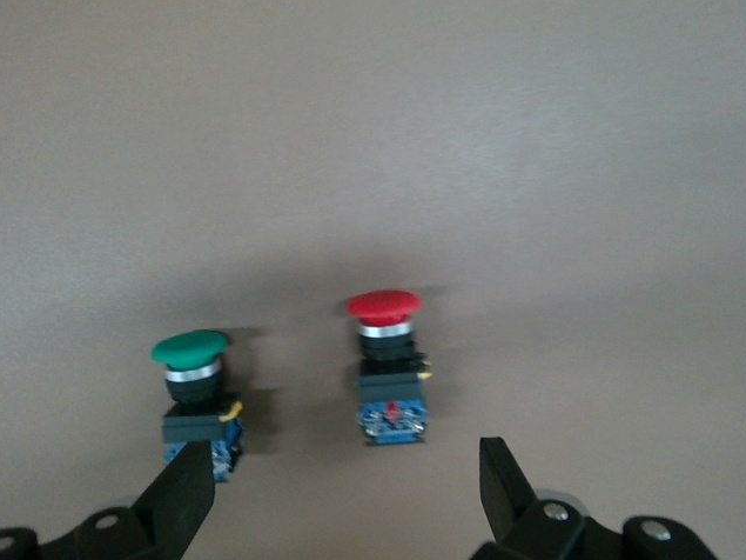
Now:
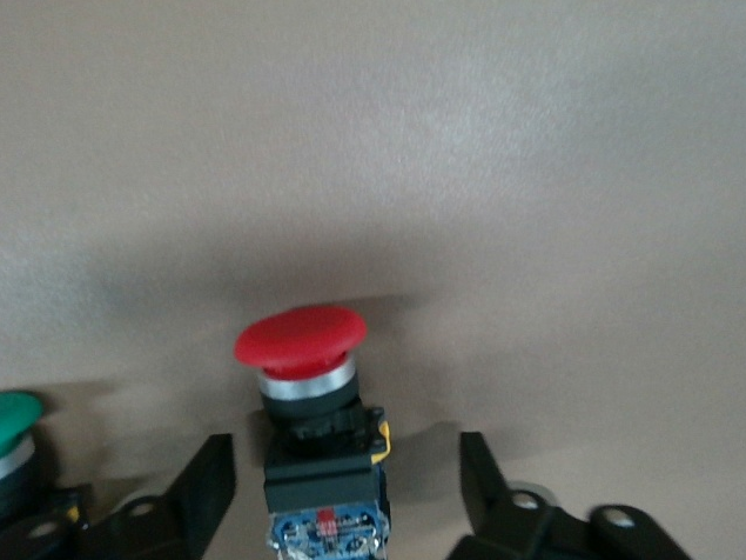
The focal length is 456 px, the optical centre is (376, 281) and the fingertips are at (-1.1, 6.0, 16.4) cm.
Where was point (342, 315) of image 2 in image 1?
[405, 294]
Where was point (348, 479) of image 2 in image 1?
[405, 386]
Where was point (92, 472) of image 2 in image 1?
[244, 385]
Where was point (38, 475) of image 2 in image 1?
[221, 381]
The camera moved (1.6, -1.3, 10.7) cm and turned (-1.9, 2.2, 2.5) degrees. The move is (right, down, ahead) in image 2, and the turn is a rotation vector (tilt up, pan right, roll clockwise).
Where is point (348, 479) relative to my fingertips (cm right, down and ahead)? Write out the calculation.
In image 1: (405, 386)
Lens distortion: small
With the camera's turn undone = (405, 386) rotated by (1.9, -2.2, -2.5) degrees = (391, 369)
Disparity in y = 369 - 479 = -110 px
Pixels from centre = 369 - 281 = 88 px
Depth = (focal length × move down - pixels from centre × move ahead) / disparity = (456 × (-1.3) - 88 × 10.7) / (-110) = (-592.8 - 941.6) / (-110) = -1534.4 / (-110) = 13.9 cm
Right of the camera = (x - centre x) × depth / focal length = (348 - 376) × 13.9 / 456 = -0.9 cm
Down from the camera = (y - centre y) × depth / focal length = (479 - 281) × 13.9 / 456 = 6.0 cm
Offset = (right, down, depth) - fingertips = (-0.9, 6.0, 13.9) - (-1.1, 6.0, 16.4) = (0.2, 0.0, -2.5) cm
Between the fingers? yes
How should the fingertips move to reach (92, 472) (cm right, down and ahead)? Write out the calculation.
In image 1: (244, 385)
Lens distortion: small
With the camera's turn undone = (244, 385) rotated by (1.9, -2.2, -2.5) degrees = (230, 376)
Disparity in x = 230 - 92 = 138 px
Pixels from centre = 230 - 376 = -146 px
Depth = (focal length × move right - pixels from centre × move ahead) / disparity = (456 × 1.6 - (-146) × 10.7) / 138 = (729.6 - (-1562.2)) / 138 = 2291.8 / 138 = 16.6 cm
Right of the camera ≈ -10.5 cm
Down from the camera ≈ 7.0 cm
Offset = (right, down, depth) - fingertips = (-10.5, 7.0, 16.6) - (-1.1, 6.0, 16.4) = (-9.4, 1.0, 0.2) cm
Between the fingers? no
